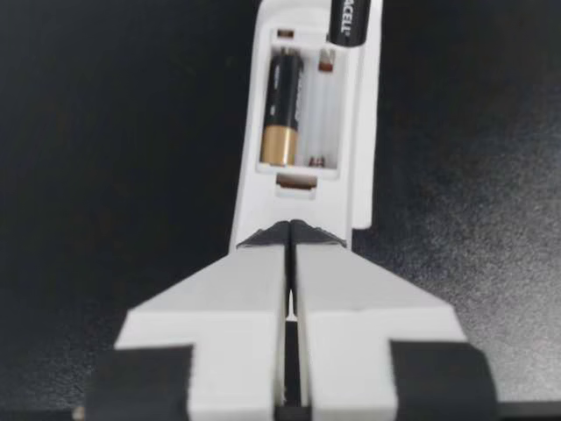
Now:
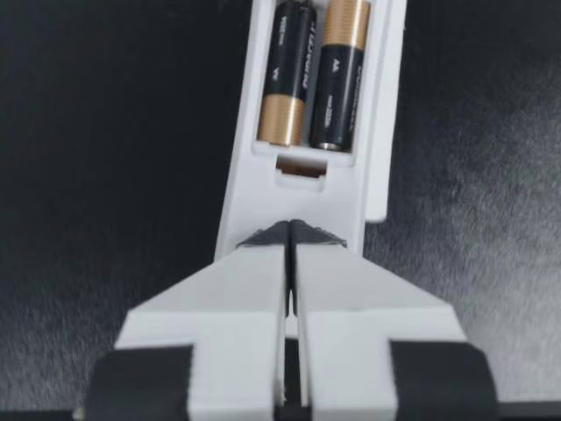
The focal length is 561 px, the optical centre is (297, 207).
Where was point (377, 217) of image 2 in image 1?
[363, 224]
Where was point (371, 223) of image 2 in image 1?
[357, 229]
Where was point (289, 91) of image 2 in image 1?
[284, 123]
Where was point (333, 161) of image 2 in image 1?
[322, 176]
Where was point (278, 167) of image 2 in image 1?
[277, 182]
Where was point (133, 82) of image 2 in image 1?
[161, 123]
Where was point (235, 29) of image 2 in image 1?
[242, 79]
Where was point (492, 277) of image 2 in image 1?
[463, 273]
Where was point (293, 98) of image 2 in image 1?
[287, 128]
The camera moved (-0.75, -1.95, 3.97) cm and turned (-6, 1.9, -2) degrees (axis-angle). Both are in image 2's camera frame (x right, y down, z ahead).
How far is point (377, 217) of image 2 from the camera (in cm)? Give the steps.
Same point in image 1: (363, 224)
Lens distortion: small
Without the rotation = (363, 224) rotated by (6, -1.9, 2) degrees = (345, 167)
Disparity in y = 167 - 217 = -50 px
Pixels from centre = 167 - 207 = -40 px
Depth = (focal length * move down - pixels from centre * move ahead) / disparity = (561 * (-1.95) - (-40) * 3.97) / (-50) = (-1093.95 - (-158.8)) / (-50) = -935.15 / (-50) = 18.7 cm
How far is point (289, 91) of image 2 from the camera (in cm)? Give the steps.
Same point in image 1: (284, 123)
Lens distortion: small
Without the rotation = (284, 123) rotated by (6, -1.9, 2) degrees = (269, 61)
Disparity in y = 61 - 91 = -30 px
Pixels from centre = 61 - 207 = -146 px
Depth = (focal length * move down - pixels from centre * move ahead) / disparity = (561 * (-1.95) - (-146) * 3.97) / (-30) = (-1093.95 - (-579.62)) / (-30) = -514.33 / (-30) = 17.1 cm
